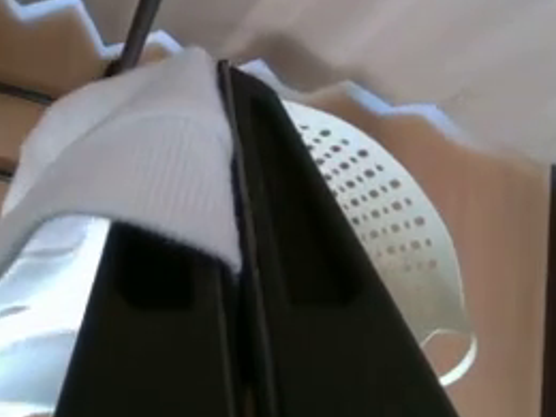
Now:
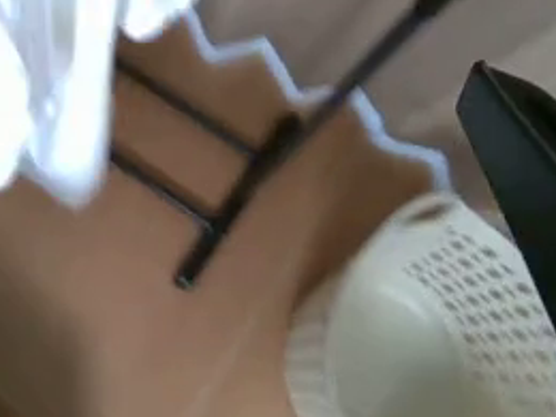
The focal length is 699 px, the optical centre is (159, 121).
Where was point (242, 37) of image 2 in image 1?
[43, 5]
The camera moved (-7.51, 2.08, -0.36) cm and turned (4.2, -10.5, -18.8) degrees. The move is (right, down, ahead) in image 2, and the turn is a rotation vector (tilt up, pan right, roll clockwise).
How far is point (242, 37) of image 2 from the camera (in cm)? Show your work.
Match in image 1: (43, 5)
Lens distortion: small
Without the rotation = (43, 5) rotated by (-4.2, 10.5, 18.8) degrees = (205, 47)
Shift in x = 205 - 242 = -37 px
Pixels from centre = 205 - 159 = 46 px
Depth = (focal length × move right - pixels from centre × move ahead) / shift = (699 × (-7.51) - 46 × (-0.36)) / (-37) = (-5249.49 - (-16.56)) / (-37) = -5232.93 / (-37) = 141.4 cm
